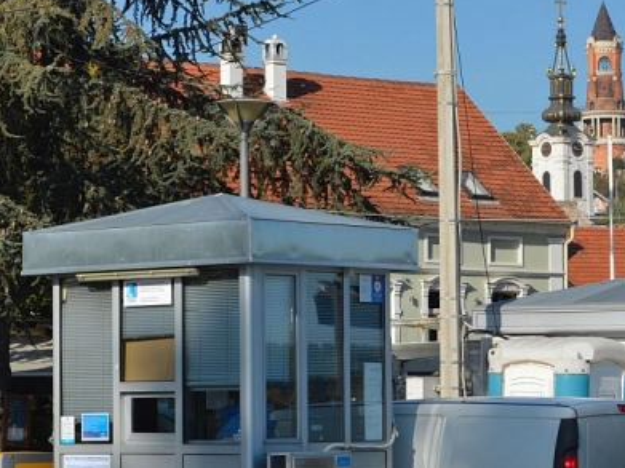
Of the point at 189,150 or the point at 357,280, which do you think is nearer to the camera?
the point at 357,280

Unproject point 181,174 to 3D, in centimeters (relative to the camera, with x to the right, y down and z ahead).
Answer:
(-193, -87, 2694)

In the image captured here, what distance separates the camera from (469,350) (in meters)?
23.1

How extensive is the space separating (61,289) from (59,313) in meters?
0.20

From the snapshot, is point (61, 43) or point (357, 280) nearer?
point (357, 280)

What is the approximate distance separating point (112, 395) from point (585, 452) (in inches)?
151

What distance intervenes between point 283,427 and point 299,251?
137cm

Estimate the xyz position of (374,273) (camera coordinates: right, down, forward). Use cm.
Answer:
(51, 33, 1493)

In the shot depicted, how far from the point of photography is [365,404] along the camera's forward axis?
14.7m

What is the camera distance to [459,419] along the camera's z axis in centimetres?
1444

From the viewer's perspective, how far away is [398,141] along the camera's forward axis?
229 feet

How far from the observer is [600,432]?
45.2 feet

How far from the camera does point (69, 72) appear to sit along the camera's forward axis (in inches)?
1014

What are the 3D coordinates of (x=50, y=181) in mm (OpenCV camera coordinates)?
(-3819, -768, 26759)

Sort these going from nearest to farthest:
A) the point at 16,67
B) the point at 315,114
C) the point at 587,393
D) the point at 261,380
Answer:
the point at 261,380 → the point at 587,393 → the point at 16,67 → the point at 315,114

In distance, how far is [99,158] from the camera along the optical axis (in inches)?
1077

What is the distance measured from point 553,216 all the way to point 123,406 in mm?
61570

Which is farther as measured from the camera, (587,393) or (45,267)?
(587,393)

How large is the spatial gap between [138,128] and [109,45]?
4.16 feet

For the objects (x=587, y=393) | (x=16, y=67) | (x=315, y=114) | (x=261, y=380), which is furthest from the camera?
(x=315, y=114)

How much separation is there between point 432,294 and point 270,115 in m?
46.1

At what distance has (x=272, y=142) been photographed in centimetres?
2754

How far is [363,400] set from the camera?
14686mm
